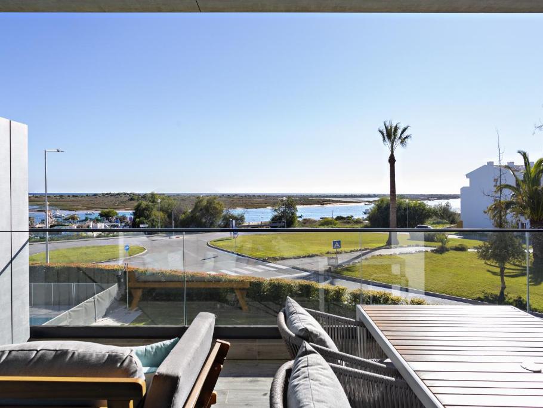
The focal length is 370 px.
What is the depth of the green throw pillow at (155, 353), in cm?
163.5
